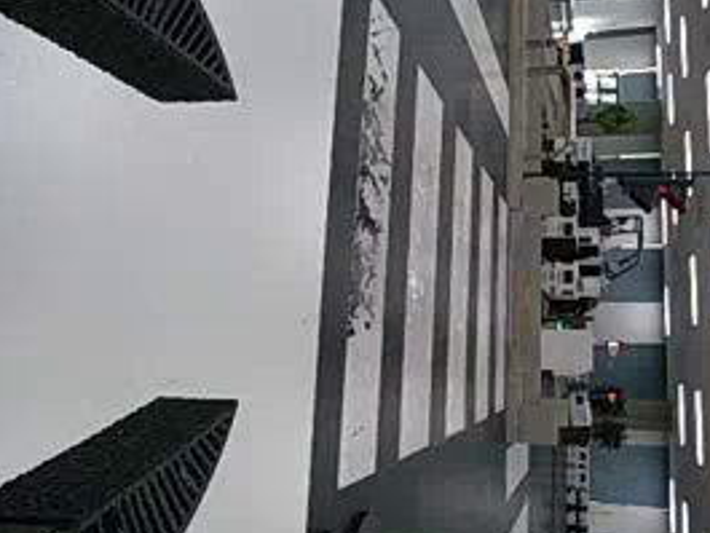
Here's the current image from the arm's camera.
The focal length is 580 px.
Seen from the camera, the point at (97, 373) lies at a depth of 14.7 in.
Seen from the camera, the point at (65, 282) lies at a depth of 13.8 in.
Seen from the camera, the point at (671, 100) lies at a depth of 449.5 in.
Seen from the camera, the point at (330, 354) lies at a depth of 92.9 in.
